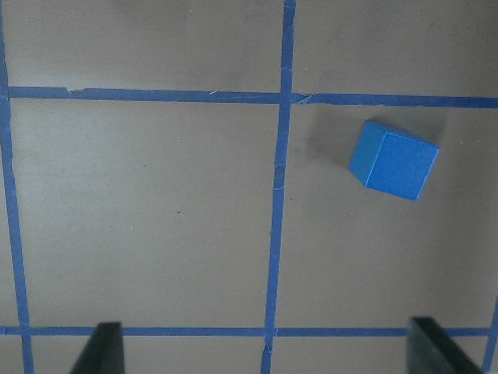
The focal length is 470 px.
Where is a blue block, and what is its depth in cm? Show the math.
Location: (391, 161)
Edge pixels: (355, 147), (427, 175)
Span in the image = sqrt((427 - 355)**2 + (175 - 147)**2) = 77 px
True span ~ 6.6 cm
Distance from the camera = focal length * true span / span in the image = 470 * 6.6 / 77 = 40.3 cm
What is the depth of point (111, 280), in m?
0.457
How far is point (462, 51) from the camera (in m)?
0.408
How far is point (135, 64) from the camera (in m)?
0.402
